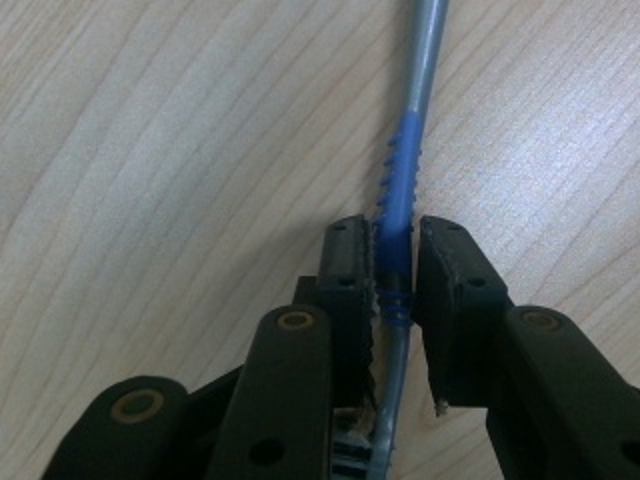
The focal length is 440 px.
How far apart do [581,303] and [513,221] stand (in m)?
0.029

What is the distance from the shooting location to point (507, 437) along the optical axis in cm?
6.6

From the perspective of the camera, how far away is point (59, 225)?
0.116 m

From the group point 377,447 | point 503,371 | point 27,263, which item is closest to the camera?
point 503,371

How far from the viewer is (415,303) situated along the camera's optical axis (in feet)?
0.309

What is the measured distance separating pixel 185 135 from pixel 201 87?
1.2 centimetres

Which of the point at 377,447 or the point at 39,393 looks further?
the point at 39,393

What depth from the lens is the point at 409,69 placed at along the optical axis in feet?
0.339

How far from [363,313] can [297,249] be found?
0.043 meters

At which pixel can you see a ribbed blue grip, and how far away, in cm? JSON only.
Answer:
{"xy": [407, 151], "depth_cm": 10.2}

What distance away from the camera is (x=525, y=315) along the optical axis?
6.9cm

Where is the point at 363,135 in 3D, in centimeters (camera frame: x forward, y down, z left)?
(10.8, -2.6, -1.1)

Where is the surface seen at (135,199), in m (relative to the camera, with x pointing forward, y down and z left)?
(0.114, -0.010, 0.047)

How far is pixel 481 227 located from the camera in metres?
0.109

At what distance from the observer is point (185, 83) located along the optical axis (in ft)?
0.359

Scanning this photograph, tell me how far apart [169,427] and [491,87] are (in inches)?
3.93

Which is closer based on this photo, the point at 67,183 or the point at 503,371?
the point at 503,371

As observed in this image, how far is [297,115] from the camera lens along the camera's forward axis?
109mm
